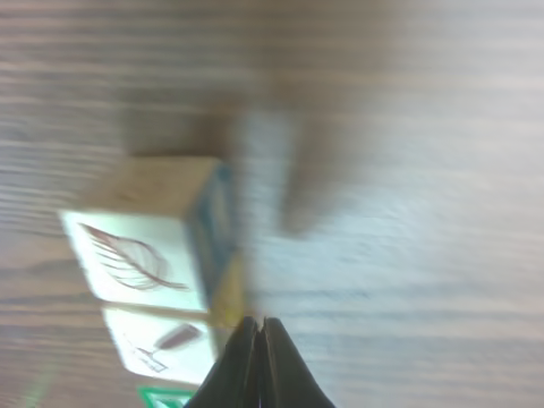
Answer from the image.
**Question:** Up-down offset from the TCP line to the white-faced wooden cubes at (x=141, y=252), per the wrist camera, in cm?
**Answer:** 2.6 centimetres up in the wrist view.

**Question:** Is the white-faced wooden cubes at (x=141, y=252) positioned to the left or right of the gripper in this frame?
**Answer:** Easy: left.

